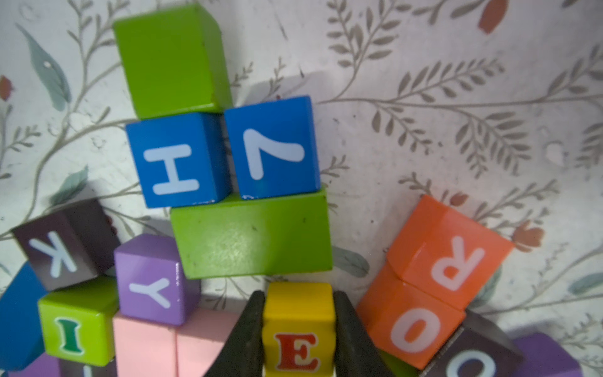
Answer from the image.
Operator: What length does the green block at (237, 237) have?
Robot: I'd put the green block at (237, 237) at 5.9 centimetres.
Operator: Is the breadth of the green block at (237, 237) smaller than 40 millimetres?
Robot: Yes.
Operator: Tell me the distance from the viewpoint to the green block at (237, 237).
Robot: Roughly 8.0 centimetres from the viewpoint.
